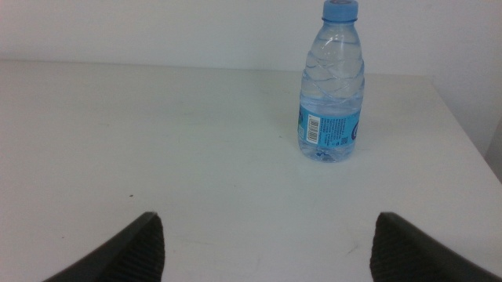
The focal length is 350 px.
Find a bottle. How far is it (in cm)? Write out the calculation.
Position in the image: (332, 92)
Opposite edges: (302, 77), (363, 83)
Apparent size = sqrt((363 - 302)^2 + (83 - 77)^2) = 61 px
True size ≈ 5.8 cm
Distance = focal length * true size / apparent size = 350 * 5.8 / 61 = 33.3 cm
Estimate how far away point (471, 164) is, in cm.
38.7
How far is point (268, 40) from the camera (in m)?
0.605
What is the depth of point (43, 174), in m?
0.382
